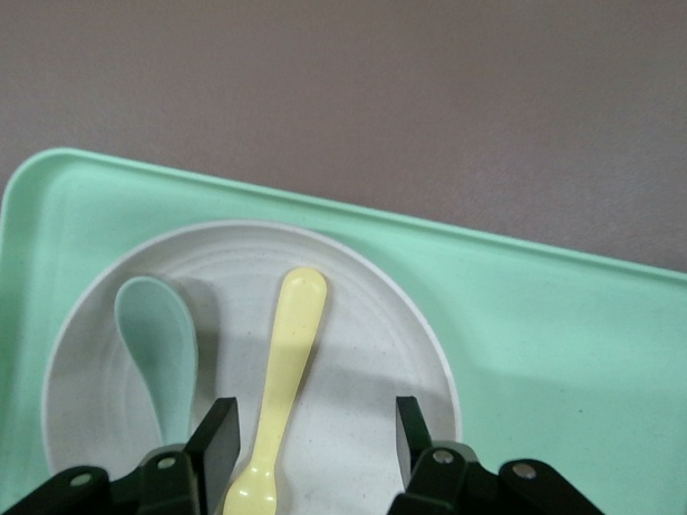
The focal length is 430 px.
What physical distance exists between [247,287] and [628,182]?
19.4 cm

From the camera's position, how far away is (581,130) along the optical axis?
208mm

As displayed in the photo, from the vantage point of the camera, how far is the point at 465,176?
0.213 metres

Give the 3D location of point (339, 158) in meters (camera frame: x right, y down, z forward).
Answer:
(-0.002, -0.050, 0.217)

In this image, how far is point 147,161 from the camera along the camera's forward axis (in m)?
0.220

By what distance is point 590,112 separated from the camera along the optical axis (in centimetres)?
20.7

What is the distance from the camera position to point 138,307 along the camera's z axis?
0.202 m

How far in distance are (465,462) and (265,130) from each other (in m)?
0.174

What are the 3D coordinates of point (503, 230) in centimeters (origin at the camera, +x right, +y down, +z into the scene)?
(7.9, -1.4, 21.3)

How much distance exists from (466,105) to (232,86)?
0.383ft

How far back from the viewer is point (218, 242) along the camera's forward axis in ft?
0.670

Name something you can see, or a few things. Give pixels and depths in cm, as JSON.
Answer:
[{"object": "teal spoon", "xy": [157, 337], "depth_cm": 20.6}, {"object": "yellow fork", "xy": [290, 358], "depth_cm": 21.2}]

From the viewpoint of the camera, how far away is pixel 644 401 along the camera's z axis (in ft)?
0.689

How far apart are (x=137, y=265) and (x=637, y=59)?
25.6cm

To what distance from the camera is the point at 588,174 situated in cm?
20.9
